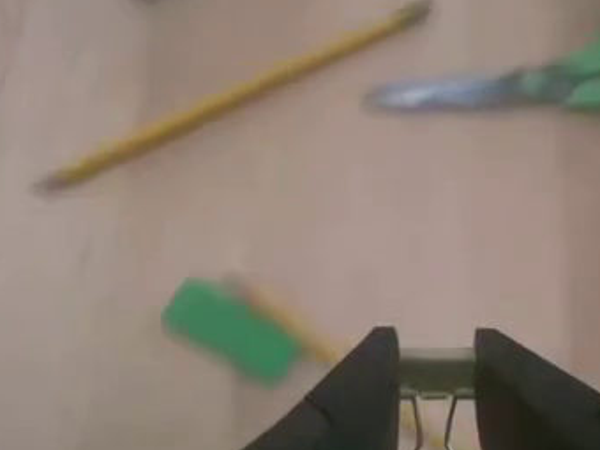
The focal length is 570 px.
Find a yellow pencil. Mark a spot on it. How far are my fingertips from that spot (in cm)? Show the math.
Where the fingertips would meet: at (427, 362), depth ~ 10.9 cm
Yellow pencil: at (410, 15), depth ~ 26.3 cm
Forward = object depth - fingertip depth = 26.3 - 10.9 = 15.4 cm
Right of the fingertips ~ 0.7 cm
Down from the fingertips ~ -13.4 cm
Total distance = sqrt(forward**2 + right**2 + down**2) = sqrt(15.4**2 + 0.7**2 + (-13.4)**2) = 20.4 cm
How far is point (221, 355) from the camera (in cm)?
21.1
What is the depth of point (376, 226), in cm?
23.8
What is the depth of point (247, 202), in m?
0.227
